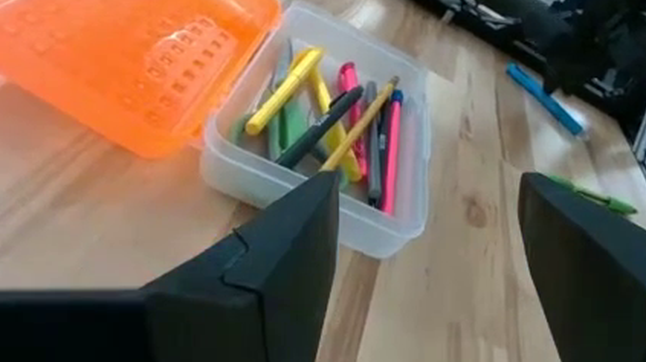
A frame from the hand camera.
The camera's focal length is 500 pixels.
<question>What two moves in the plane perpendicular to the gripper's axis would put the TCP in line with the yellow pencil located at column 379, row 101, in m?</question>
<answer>left 0.020 metres and down 0.071 metres</answer>
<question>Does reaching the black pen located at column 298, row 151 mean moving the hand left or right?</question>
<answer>left</answer>
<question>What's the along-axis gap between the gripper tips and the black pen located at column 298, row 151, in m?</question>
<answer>around 0.175 metres</answer>
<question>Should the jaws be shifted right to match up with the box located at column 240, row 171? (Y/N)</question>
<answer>N</answer>
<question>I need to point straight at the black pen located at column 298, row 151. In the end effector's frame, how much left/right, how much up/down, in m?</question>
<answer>left 0.066 metres and down 0.068 metres</answer>
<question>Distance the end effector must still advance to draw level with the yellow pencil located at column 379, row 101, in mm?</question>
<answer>around 278 millimetres</answer>
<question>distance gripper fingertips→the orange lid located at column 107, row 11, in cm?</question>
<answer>around 31.3 centimetres</answer>
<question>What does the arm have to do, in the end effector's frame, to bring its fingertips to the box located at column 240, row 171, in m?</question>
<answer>left 0.088 metres, down 0.059 metres and forward 0.130 metres</answer>
